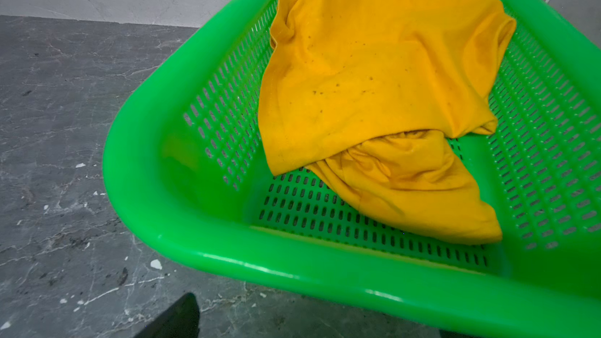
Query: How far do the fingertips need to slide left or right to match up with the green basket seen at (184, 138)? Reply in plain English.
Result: Centering the tool tip on the green basket seen at (184, 138) calls for a sideways translation of 7 cm to the left.
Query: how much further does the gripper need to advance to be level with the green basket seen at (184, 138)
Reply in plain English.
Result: The forward distance from the fingertips along the approach axis to the green basket seen at (184, 138) is 5 cm.
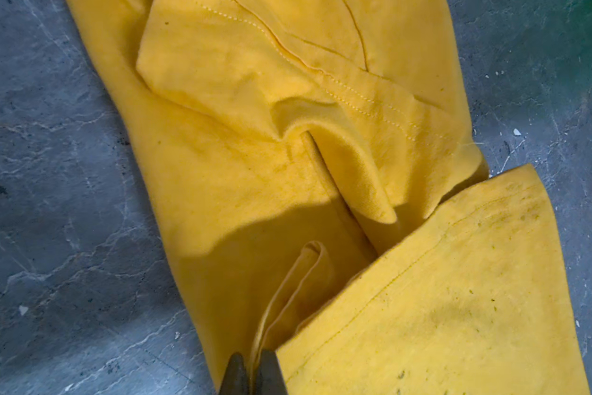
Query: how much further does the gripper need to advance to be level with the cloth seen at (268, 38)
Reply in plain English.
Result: The forward distance from the fingertips along the approach axis to the cloth seen at (268, 38) is 10 cm.
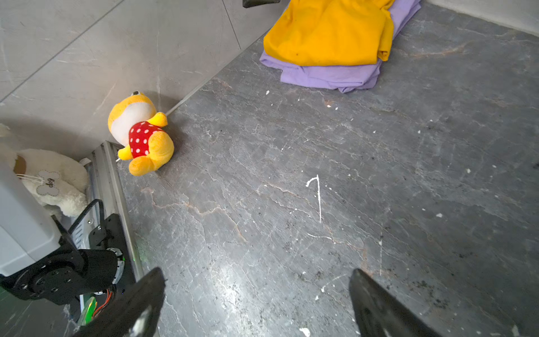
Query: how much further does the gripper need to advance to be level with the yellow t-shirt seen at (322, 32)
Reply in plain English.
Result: The forward distance from the fingertips along the approach axis to the yellow t-shirt seen at (322, 32) is 32 cm.
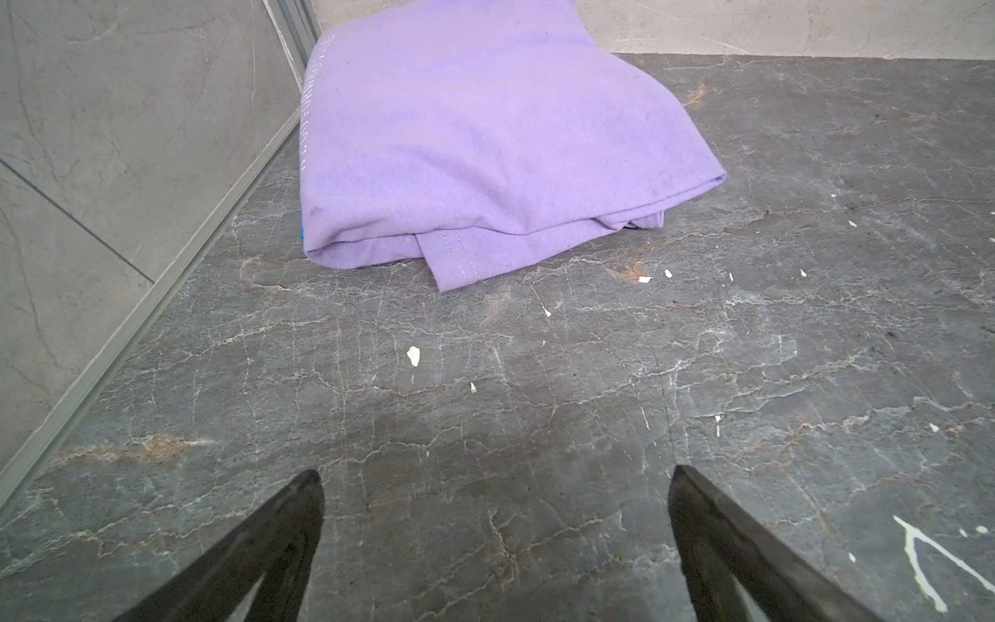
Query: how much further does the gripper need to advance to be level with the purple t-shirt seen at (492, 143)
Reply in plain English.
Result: The forward distance from the fingertips along the approach axis to the purple t-shirt seen at (492, 143) is 15 cm.
